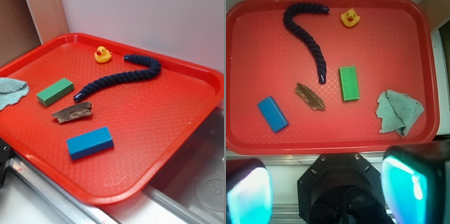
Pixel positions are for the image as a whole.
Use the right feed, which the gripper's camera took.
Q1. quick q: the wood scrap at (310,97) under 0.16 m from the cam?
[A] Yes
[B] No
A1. B

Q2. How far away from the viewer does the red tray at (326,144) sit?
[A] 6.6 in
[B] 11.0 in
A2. B

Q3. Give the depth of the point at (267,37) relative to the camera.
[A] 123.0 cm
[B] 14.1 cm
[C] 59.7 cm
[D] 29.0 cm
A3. D

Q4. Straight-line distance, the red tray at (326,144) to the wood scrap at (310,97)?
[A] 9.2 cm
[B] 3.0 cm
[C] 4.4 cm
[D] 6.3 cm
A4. A

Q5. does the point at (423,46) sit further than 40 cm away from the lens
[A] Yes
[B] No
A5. B

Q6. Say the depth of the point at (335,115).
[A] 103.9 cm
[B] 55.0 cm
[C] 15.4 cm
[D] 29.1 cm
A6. D

